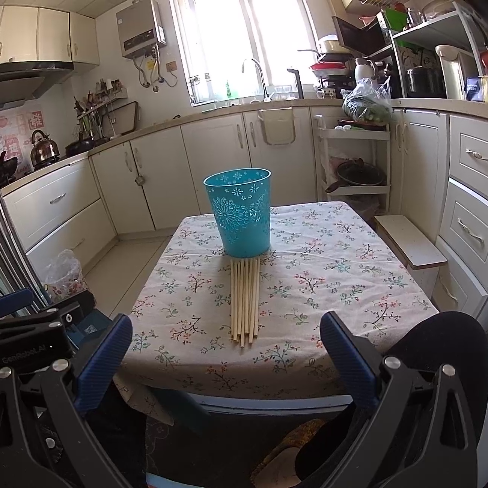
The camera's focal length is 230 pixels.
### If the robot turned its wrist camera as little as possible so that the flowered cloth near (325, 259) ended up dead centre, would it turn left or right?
right

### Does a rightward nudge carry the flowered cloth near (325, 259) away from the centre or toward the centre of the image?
away from the centre

